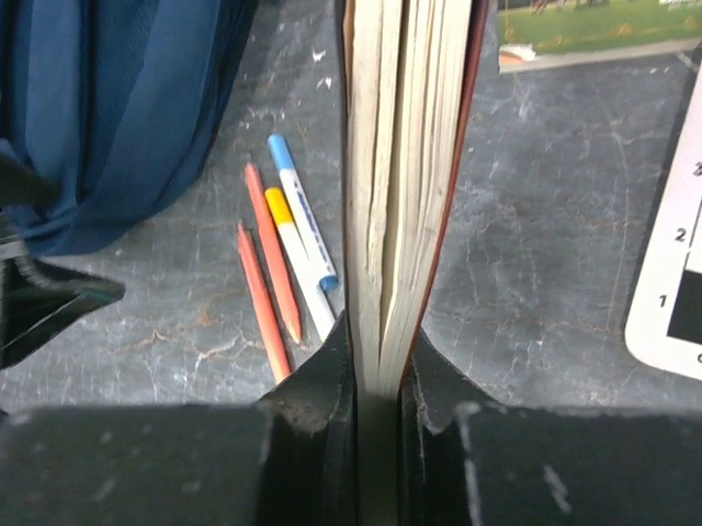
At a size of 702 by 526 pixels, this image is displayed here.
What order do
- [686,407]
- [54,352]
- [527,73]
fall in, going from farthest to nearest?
[54,352], [527,73], [686,407]

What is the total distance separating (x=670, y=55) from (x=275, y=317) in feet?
0.979

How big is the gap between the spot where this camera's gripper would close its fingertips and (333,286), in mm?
173

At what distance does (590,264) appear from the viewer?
26.5 cm

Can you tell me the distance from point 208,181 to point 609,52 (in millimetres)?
294

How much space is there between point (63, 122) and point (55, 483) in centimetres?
35.2

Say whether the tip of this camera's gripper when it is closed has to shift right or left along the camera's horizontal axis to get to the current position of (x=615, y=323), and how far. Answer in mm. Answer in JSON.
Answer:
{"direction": "right", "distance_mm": 139}

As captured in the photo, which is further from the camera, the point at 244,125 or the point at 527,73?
the point at 244,125

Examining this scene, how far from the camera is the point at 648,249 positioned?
251 millimetres

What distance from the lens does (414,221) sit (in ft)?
0.269

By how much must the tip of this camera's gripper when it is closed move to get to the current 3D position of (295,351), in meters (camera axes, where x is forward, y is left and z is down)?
(0.179, 0.047, 0.043)

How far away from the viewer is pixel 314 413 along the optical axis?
0.071 meters

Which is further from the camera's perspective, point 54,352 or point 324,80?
point 54,352

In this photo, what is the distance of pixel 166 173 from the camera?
1.114ft

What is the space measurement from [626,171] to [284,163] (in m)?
0.225

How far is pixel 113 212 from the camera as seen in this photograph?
1.090ft

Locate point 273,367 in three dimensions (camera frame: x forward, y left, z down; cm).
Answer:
(32.3, 5.1, 7.0)

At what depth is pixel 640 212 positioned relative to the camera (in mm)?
259

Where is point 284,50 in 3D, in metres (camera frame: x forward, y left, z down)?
(0.373, 0.051, -0.165)

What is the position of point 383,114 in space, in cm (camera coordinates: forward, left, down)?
(7.6, -0.5, -2.4)

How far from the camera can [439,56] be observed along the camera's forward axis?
73 mm

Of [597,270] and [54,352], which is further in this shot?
[54,352]

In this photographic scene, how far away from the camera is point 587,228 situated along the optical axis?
268mm

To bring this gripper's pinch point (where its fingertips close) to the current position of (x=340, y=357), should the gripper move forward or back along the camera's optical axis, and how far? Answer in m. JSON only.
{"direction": "back", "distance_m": 0.048}

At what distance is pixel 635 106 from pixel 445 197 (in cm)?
25.5

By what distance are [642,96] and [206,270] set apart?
31.6 cm

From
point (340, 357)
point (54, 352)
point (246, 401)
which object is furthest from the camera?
point (54, 352)
